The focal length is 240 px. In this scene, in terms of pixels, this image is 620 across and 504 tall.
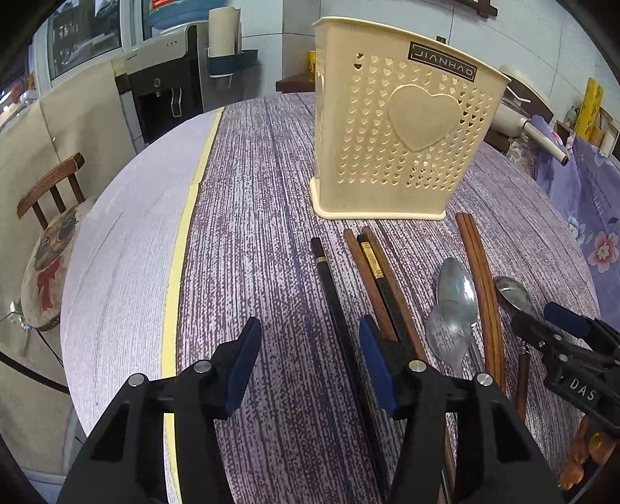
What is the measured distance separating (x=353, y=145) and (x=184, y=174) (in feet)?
0.652

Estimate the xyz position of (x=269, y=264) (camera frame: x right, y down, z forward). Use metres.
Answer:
(-0.029, 0.003, 0.166)

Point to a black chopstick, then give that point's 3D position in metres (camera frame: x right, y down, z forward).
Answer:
[333,294], at (0.014, 0.022, 0.153)

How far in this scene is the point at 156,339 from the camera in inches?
4.90

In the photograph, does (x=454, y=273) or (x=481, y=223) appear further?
(x=481, y=223)

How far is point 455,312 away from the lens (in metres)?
0.131

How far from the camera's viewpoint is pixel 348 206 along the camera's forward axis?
190 millimetres

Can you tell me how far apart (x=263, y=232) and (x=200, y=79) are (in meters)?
0.652

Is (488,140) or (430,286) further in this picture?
(488,140)

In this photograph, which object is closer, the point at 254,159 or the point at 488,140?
the point at 254,159

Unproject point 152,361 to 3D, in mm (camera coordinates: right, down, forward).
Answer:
(-99, 64, 115)

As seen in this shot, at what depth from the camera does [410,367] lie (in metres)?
0.072

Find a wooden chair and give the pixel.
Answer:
[50, 190]

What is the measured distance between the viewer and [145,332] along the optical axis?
12.6cm

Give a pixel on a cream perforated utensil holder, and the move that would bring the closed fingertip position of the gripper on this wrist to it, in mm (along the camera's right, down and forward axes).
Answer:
(399, 128), offset (58, -121, 1)

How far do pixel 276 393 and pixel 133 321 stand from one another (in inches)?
4.37

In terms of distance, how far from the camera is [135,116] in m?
0.570

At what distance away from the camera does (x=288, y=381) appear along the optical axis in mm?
119

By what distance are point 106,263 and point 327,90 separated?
0.224 m

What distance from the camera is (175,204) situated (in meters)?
0.203
